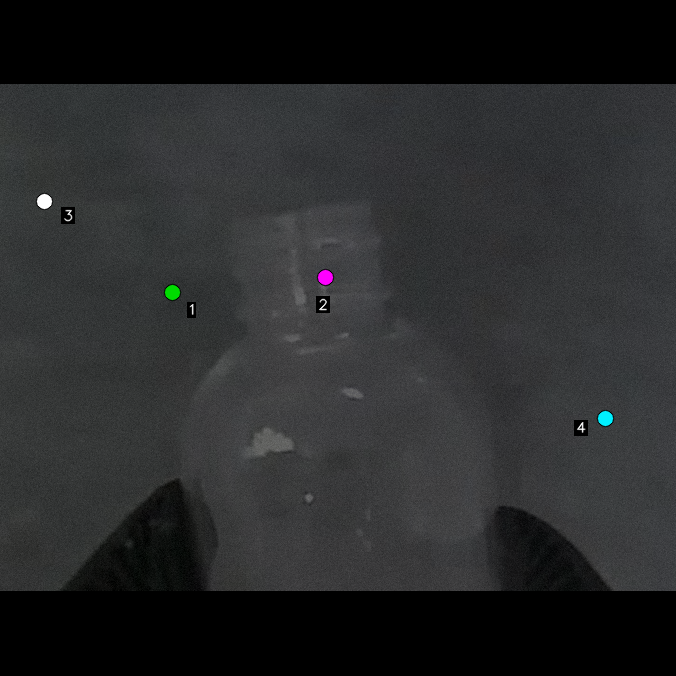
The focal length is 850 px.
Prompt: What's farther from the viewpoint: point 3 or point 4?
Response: point 4

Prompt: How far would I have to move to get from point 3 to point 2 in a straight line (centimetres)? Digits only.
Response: 6.7

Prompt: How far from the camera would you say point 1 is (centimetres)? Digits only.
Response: 21.1

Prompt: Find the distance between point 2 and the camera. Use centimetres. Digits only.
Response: 21.5

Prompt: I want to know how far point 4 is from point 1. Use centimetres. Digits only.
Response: 12.4

